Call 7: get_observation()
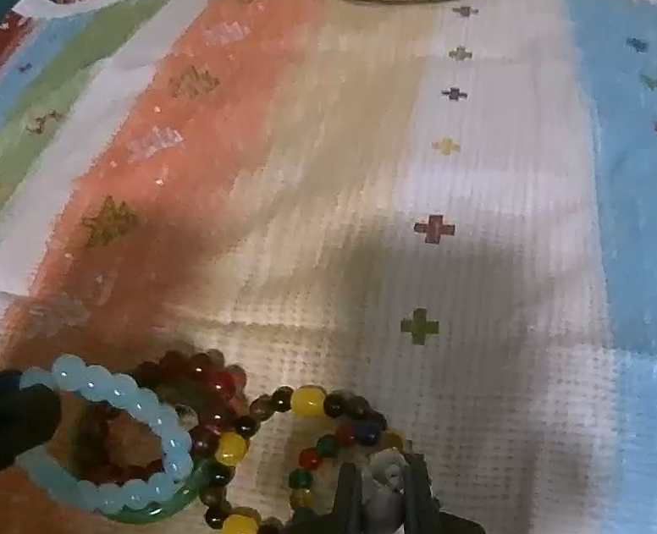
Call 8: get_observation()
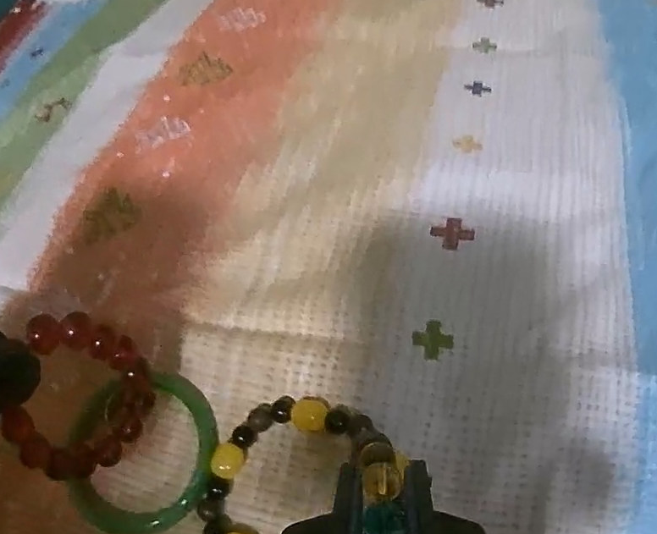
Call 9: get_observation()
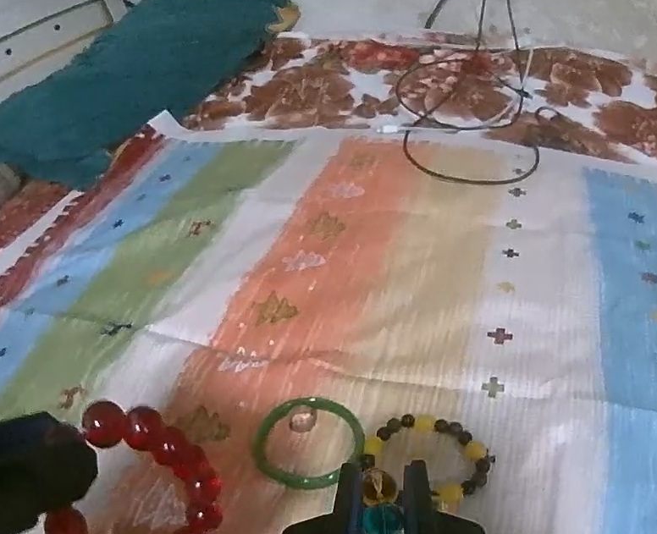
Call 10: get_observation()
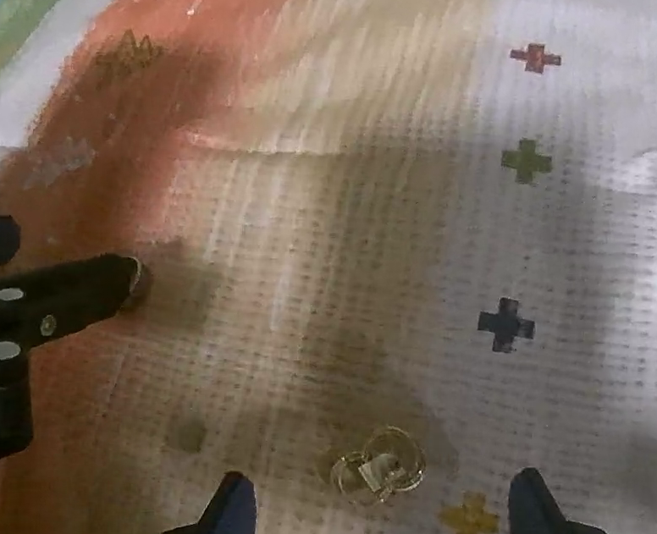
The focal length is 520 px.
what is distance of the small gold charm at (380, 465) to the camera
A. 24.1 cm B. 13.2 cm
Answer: B.
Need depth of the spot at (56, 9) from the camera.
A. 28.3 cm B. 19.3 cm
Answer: A.
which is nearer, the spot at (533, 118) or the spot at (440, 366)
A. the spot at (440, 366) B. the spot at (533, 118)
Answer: A.
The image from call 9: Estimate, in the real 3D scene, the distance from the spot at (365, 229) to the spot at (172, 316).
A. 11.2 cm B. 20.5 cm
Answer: B.
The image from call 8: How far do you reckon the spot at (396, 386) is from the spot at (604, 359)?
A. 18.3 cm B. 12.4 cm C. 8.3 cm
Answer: C.
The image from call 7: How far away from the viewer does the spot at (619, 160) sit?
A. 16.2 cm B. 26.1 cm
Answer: B.
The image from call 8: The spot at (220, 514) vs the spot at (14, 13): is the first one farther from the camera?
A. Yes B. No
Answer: B.
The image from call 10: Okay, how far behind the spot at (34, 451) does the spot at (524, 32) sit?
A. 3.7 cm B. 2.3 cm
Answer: A.
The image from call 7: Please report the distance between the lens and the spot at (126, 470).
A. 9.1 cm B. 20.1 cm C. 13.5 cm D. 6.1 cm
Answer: B.
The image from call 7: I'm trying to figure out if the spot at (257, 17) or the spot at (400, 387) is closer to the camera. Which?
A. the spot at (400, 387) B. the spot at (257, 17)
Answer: A.
